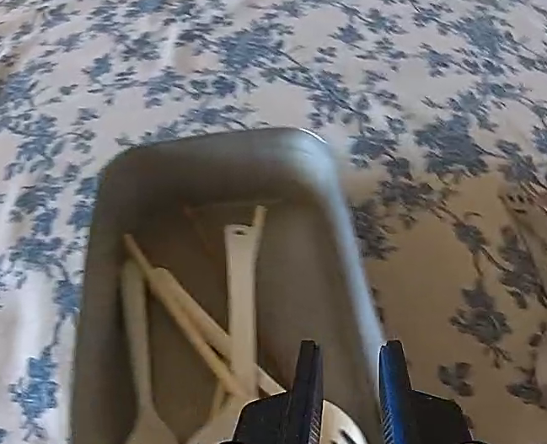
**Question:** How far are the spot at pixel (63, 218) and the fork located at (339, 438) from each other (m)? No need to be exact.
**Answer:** ~0.22 meters.

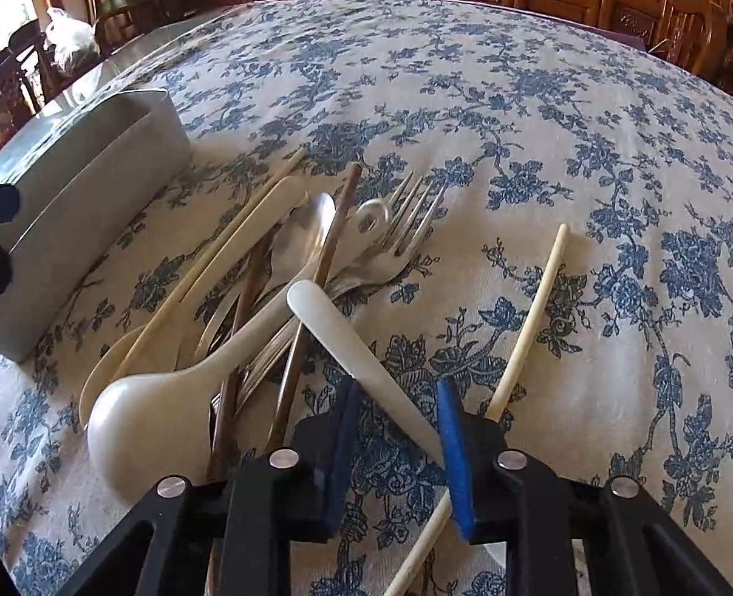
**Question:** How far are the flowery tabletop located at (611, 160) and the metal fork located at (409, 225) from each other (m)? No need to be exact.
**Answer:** ~0.15 meters.

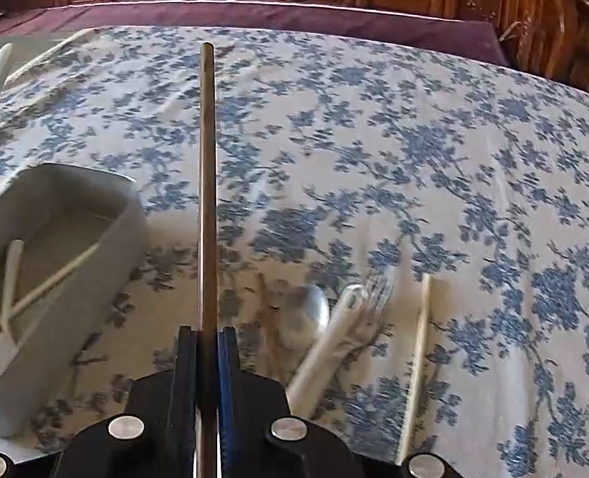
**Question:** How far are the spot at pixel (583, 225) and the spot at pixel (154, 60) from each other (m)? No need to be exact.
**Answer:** ~0.61 meters.

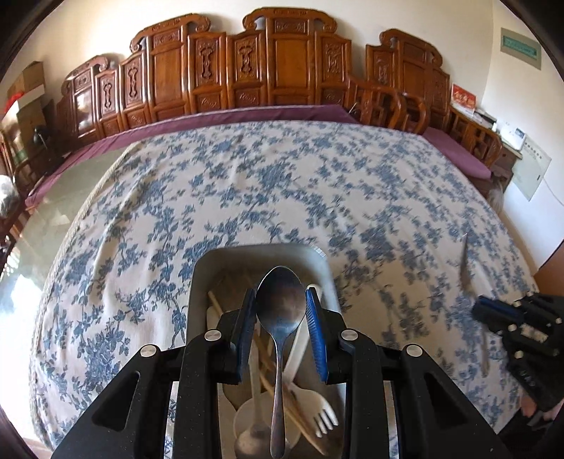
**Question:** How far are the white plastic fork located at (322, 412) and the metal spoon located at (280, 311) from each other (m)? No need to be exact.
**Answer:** ~0.11 meters.

